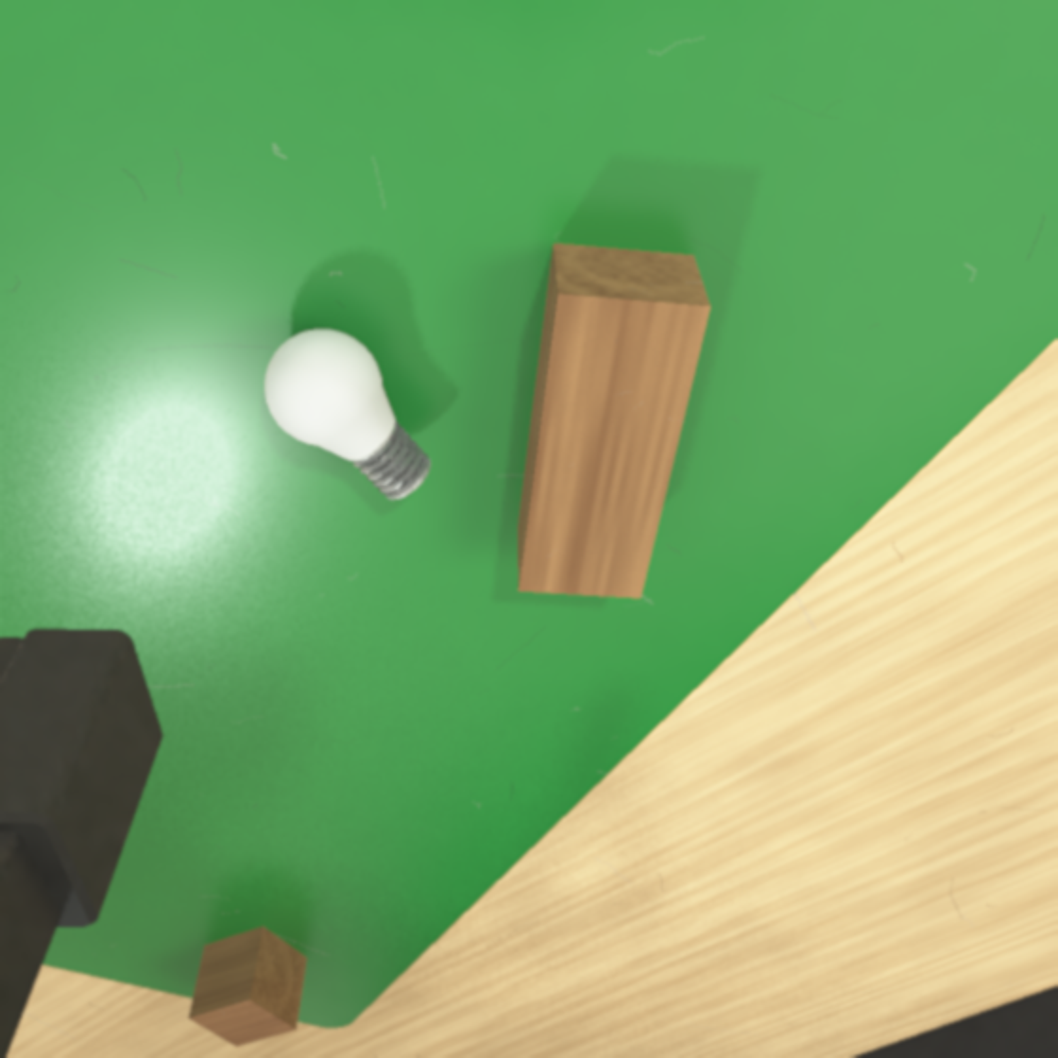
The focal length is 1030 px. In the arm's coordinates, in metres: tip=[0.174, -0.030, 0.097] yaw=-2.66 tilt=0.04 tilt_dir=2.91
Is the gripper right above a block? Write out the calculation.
Block: at (607, 416)
Where the gripper would land: (584, 122)
Offset right in the picture ≈ 0.006 m
Offset up in the picture ≈ -0.053 m
Picture right, in the arm's axes = (cos(yaw), sin(yaw)) = (cos(-2.66), sin(-2.66)) = (-0.886, -0.463)
Picture up, in the arm's axes = (-sin(yaw), cos(yaw)) = (0.463, -0.886)
Move = offset right * picture right + offset up * picture up = 0.006 * (-0.886, -0.463) + (-0.053) * (0.463, -0.886) = (-0.030, 0.044) m
New position = tip + move = (0.174, -0.030) + (-0.030, 0.044) = (0.144, 0.014) m
Distance to move = sqrt((-0.030)^2 + 0.044^2) = 0.053 m
Lined up (within 0.02 m)? 0.053 >= 0.02, so no
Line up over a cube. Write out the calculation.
Cube: at (248, 987)
Where the gripper would land: (584, 122)
Offset right in the picture ≈ -0.108 m
Offset up in the picture ≈ -0.299 m
Picture right, in the arm's axes = (cos(yaw), sin(yaw)) = (cos(-2.66), sin(-2.66)) = (-0.886, -0.463)
Picture up, in the arm's axes = (-sin(yaw), cos(yaw)) = (0.463, -0.886)
Move = offset right * picture right + offset up * picture up = -0.108 * (-0.886, -0.463) + (-0.299) * (0.463, -0.886) = (-0.043, 0.315) m
New position = tip + move = (0.174, -0.030) + (-0.043, 0.315) = (0.131, 0.285) m
Distance to move = sqrt((-0.043)^2 + 0.315^2) = 0.318 m
Already lined up (within 0.02 m)? 0.318 >= 0.02, so no
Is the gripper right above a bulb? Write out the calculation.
Bulb: at (342, 409)
Where the gripper would land: (584, 122)
Offset right in the picture ≈ -0.048 m
Offset up in the picture ≈ -0.051 m
Picture right, in the arm's axes = (cos(yaw), sin(yaw)) = (cos(-2.66), sin(-2.66)) = (-0.886, -0.463)
Picture up, in the arm's axes = (-sin(yaw), cos(yaw)) = (0.463, -0.886)
Move = offset right * picture right + offset up * picture up = -0.048 * (-0.886, -0.463) + (-0.051) * (0.463, -0.886) = (0.019, 0.067) m
New position = tip + move = (0.174, -0.030) + (0.019, 0.067) = (0.193, 0.037) m
Distance to move = sqrt(0.019^2 + 0.067^2) = 0.070 m
Lined up (within 0.02 m)? 0.070 >= 0.02, so no
